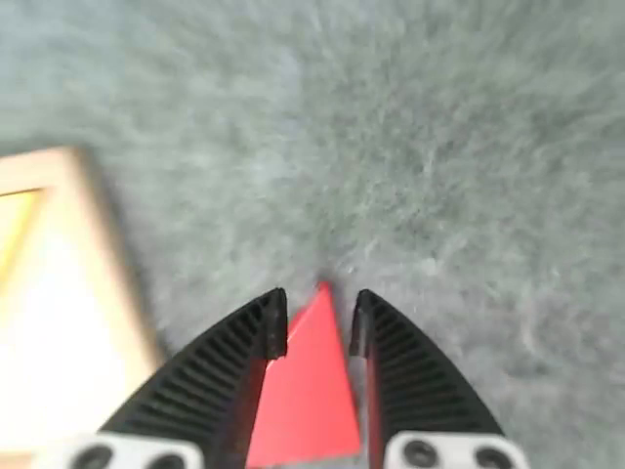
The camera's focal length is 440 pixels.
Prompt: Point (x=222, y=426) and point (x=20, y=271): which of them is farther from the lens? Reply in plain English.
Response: Point (x=20, y=271) is farther.

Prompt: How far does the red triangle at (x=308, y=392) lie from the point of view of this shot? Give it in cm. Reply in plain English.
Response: The camera is 15.7cm from the red triangle at (x=308, y=392).

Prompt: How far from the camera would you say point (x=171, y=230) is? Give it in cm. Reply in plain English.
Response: About 14.4cm.

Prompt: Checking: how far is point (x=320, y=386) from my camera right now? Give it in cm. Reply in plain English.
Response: About 15.6cm.

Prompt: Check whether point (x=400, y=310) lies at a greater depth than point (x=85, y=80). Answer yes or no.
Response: Yes

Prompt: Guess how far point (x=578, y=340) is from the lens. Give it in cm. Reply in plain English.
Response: Point (x=578, y=340) sits about 15.1cm away.

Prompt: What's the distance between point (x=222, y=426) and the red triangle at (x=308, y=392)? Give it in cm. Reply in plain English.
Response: About 8.2cm, straight-line.

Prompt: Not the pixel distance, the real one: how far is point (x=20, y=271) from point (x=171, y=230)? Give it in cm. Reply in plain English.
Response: ~5.4cm

